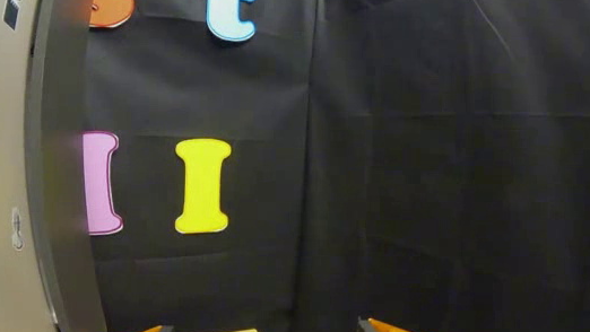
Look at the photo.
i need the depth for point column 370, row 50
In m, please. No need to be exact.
0.86 m

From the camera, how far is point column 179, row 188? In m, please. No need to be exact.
0.88 m

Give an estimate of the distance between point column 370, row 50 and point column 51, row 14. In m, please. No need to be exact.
0.73 m

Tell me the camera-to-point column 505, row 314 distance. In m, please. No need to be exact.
0.54 m

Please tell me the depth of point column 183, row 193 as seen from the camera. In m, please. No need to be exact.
0.89 m

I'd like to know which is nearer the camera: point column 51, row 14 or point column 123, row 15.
point column 51, row 14

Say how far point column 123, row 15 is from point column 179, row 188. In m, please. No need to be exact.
0.52 m

